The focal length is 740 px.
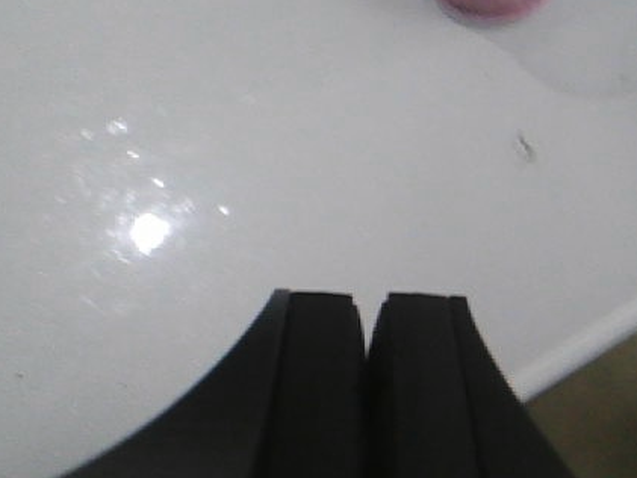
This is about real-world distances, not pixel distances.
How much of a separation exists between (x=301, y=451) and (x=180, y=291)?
1.004ft

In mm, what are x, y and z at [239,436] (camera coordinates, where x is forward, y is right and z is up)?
(79, -8, -20)

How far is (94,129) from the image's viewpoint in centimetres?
42.4

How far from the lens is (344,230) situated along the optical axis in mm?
381

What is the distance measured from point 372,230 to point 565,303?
10.0cm

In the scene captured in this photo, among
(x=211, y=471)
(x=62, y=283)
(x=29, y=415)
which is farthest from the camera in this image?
(x=62, y=283)

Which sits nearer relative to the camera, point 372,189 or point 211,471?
point 211,471

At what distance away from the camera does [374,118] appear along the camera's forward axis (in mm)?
405

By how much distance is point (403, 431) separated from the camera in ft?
0.268

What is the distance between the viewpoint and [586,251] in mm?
361

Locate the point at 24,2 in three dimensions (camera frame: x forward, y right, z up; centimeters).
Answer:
(46.7, -18.1, 14.7)

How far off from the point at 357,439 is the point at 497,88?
0.349 meters

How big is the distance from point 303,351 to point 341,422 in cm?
1.6

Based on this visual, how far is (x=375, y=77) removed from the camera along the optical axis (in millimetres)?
415

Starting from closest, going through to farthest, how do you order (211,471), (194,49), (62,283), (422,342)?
(211,471) → (422,342) → (62,283) → (194,49)

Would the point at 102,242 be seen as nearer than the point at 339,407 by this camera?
No

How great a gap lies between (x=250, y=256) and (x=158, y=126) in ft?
0.322

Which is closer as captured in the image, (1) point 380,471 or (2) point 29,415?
(1) point 380,471

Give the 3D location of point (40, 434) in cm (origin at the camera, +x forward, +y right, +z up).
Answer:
(36.0, -12.6, -8.9)

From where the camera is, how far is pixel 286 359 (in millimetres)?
98

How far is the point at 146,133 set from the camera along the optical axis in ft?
1.374

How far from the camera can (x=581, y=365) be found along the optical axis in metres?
0.345

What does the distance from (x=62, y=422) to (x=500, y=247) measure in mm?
222
